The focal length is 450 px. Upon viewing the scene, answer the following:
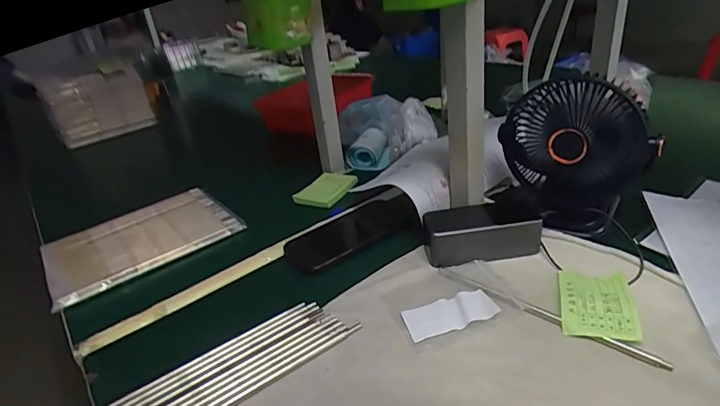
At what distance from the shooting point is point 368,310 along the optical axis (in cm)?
47.4

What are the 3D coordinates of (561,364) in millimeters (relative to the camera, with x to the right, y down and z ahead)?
(174, 140, 387)

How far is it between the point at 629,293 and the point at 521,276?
0.103 m

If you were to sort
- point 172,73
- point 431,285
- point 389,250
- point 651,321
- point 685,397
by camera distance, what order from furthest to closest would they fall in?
point 172,73
point 389,250
point 431,285
point 651,321
point 685,397

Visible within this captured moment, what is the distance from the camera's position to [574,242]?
53.5cm

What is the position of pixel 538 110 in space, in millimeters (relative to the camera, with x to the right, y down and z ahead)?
(221, -115, 554)

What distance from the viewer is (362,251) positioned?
0.563 m

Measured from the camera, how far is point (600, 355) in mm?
391

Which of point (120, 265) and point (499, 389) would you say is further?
point (120, 265)

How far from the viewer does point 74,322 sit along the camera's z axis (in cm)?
56.5

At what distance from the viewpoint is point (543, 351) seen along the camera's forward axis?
1.312ft

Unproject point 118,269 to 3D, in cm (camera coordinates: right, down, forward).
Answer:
(-33.0, 9.0, 61.0)

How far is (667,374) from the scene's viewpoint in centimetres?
36.9

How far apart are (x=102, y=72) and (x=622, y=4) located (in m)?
1.288

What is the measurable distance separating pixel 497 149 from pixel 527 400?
1.170 ft

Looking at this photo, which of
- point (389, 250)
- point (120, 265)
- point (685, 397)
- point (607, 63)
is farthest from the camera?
point (607, 63)

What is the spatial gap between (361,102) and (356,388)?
58.3 centimetres

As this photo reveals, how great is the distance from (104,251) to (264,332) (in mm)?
347

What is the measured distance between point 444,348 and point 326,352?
11.4 cm

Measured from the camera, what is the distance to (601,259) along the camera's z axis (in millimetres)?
499

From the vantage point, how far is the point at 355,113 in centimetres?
89.6

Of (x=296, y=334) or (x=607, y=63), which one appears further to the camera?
(x=607, y=63)

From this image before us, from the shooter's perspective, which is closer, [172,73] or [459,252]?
[459,252]
